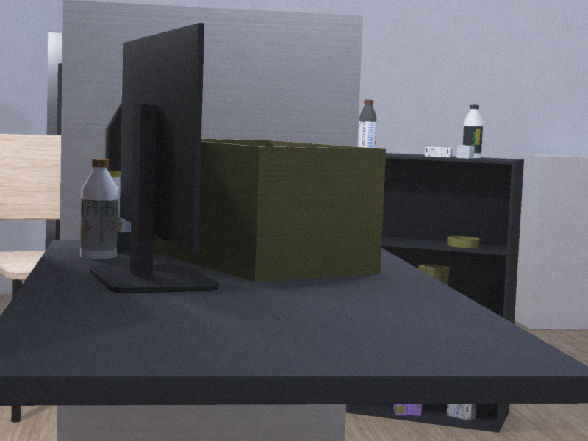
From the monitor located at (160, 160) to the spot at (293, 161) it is 0.23 m.
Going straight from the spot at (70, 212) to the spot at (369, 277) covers 0.94 m.
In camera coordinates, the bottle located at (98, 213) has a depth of 1.87 m.
